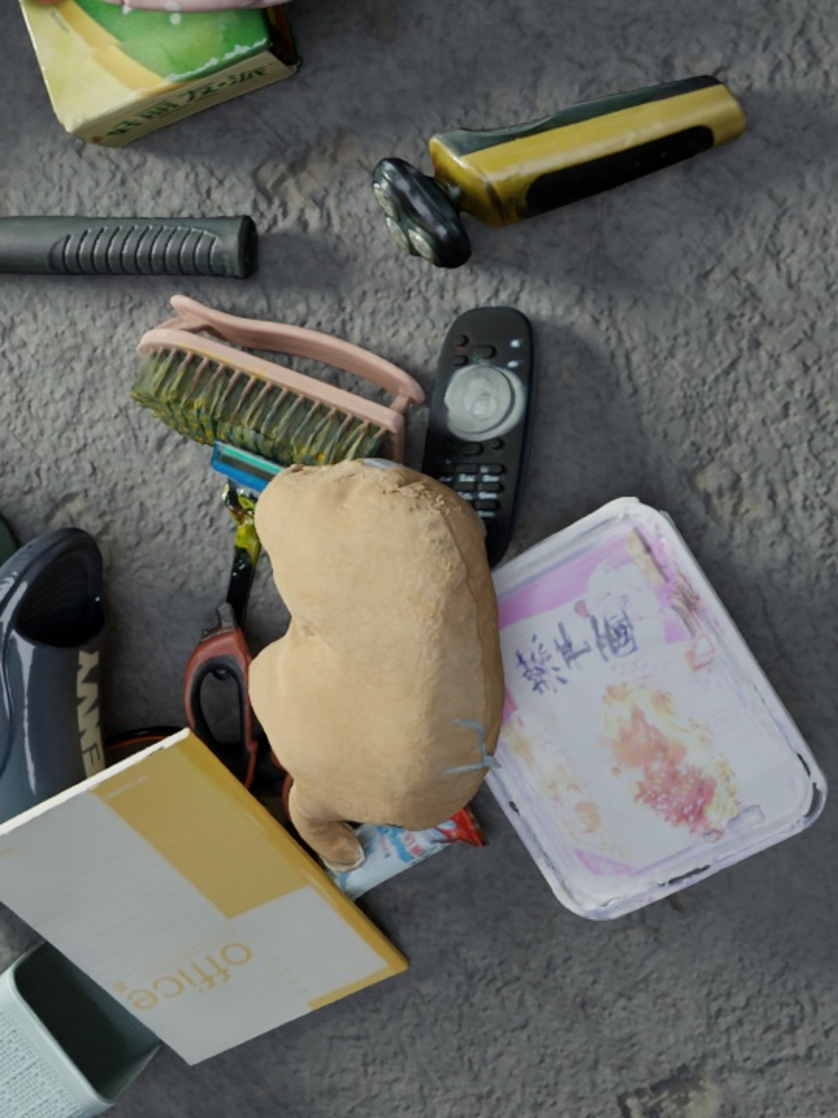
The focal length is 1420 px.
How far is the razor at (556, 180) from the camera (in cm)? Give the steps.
Opposite edges: (389, 227), (716, 79)
Actual size across the line of sight ≈ 16.6 cm
Apparent size = sqrt((716 - 389)^2 + (227 - 79)^2) = 359 px
Depth = focal length * actual size / apparent size = 1420 * 16.6 / 359 = 65.7 cm
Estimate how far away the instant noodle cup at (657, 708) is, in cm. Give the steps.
Opposite edges: (519, 554), (710, 876)
Actual size across the line of sight ≈ 18.0 cm
Apparent size = sqrt((710 - 519)^2 + (876 - 554)^2) = 374 px
Depth = focal length * actual size / apparent size = 1420 * 18.0 / 374 = 68.3 cm
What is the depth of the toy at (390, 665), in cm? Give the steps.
Opposite edges: (313, 465), (352, 870)
Actual size across the line of sight ≈ 18.8 cm
Apparent size = sqrt((352 - 313)^2 + (870 - 465)^2) = 407 px
Depth = focal length * actual size / apparent size = 1420 * 18.8 / 407 = 65.6 cm
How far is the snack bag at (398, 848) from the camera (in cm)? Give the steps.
Opposite edges: (331, 876), (474, 816)
Actual size across the line of sight ≈ 8.1 cm
Apparent size = sqrt((474 - 331)^2 + (876 - 816)^2) = 155 px
Depth = focal length * actual size / apparent size = 1420 * 8.1 / 155 = 74.2 cm
